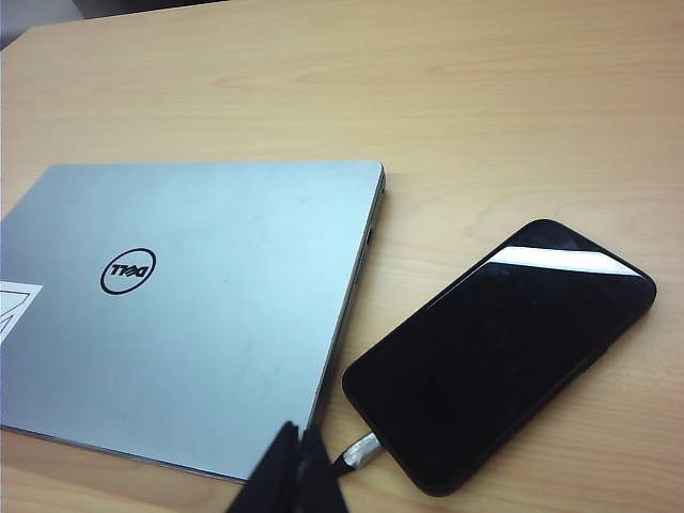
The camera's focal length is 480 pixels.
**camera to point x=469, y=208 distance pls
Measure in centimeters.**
33.4 centimeters

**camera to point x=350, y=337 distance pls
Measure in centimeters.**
28.9 centimeters

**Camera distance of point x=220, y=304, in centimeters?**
30.1 centimeters

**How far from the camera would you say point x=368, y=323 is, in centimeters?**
29.2 centimeters

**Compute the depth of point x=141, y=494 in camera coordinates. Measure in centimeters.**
25.5 centimeters

